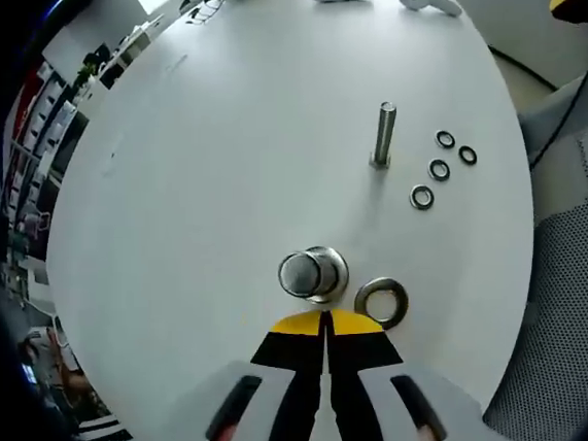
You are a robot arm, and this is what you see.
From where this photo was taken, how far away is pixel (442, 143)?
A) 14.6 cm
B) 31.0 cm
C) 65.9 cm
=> A) 14.6 cm
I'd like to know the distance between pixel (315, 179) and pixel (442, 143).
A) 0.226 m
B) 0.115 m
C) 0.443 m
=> B) 0.115 m
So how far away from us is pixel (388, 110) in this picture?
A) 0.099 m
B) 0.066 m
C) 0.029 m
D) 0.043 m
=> A) 0.099 m
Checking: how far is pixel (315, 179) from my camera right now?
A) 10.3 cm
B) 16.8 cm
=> B) 16.8 cm
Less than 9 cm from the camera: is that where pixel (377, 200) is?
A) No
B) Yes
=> A) No
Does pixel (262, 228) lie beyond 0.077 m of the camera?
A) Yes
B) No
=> A) Yes
